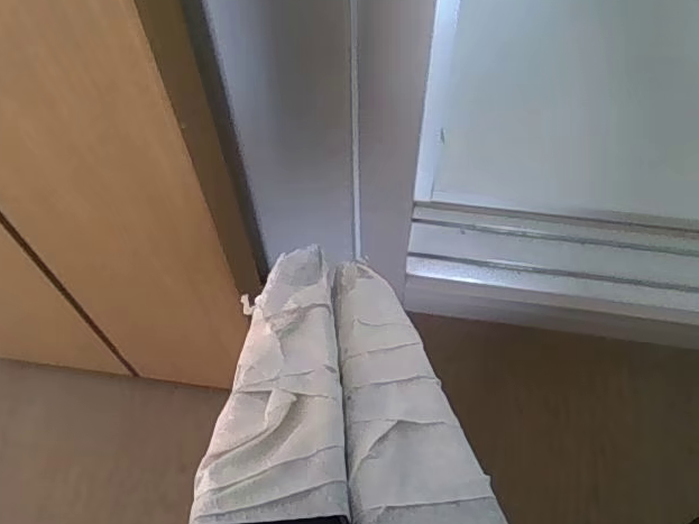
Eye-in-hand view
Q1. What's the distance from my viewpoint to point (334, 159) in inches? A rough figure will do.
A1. Depth: 23 inches.

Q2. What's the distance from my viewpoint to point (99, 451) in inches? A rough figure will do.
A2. Depth: 30 inches.

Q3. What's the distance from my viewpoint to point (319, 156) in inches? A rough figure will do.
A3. Depth: 23 inches.

